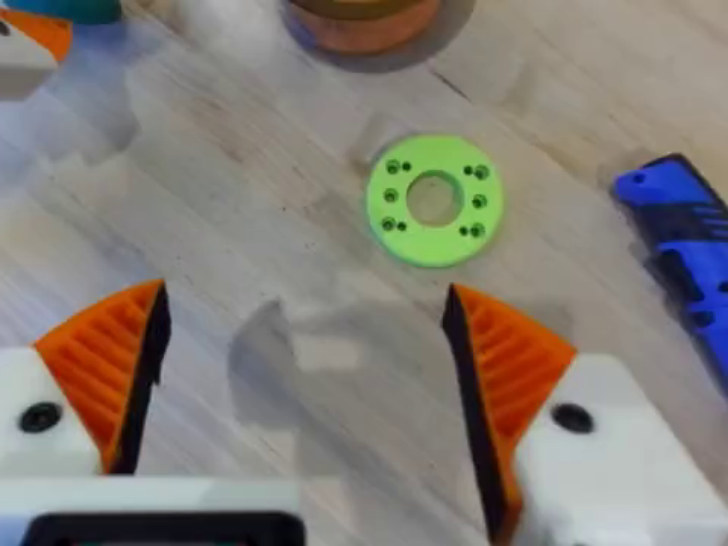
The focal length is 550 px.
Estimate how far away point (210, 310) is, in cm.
39.3
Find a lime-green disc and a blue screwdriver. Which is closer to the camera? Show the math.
Lime-green disc: pixel (434, 200), depth ≈ 38.1 cm
Blue screwdriver: pixel (701, 281), depth ≈ 33.8 cm
Depths: 33.8 < 38.1
Closer to the camera: blue screwdriver
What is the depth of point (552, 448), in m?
0.154
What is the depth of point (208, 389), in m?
0.389
